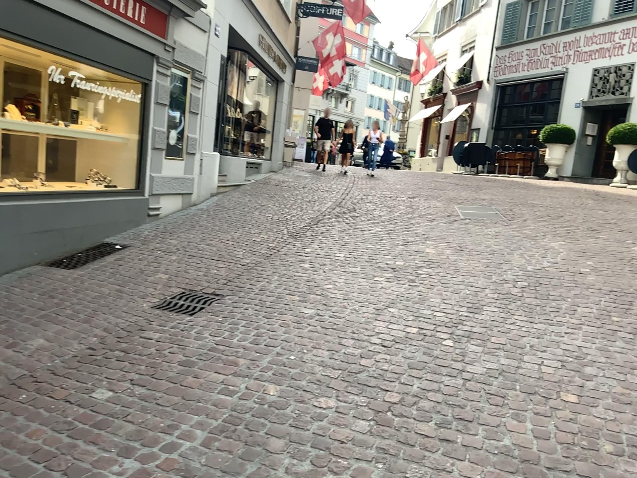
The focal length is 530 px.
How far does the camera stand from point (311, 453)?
222 cm

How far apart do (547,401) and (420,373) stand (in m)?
0.66

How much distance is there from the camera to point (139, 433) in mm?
2350

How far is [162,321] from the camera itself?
3729 millimetres

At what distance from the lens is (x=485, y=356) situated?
10.8ft

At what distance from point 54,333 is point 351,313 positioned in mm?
2020

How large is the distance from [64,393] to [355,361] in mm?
1578

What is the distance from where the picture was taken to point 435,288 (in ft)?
15.6

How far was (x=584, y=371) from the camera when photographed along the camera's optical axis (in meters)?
3.11

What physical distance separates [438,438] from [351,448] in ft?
1.35

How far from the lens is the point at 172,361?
309 cm

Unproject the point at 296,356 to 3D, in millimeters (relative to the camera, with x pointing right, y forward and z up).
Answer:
(-104, 3193, -701)

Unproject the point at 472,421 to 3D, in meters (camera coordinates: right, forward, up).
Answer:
(0.76, 2.53, -0.86)

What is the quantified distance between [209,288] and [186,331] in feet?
3.47

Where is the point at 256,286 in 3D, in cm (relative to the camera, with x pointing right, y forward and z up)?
(-51, 472, -42)

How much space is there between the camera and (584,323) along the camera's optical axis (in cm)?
393

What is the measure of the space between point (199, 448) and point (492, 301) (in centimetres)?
294

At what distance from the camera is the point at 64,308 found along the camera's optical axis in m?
3.81
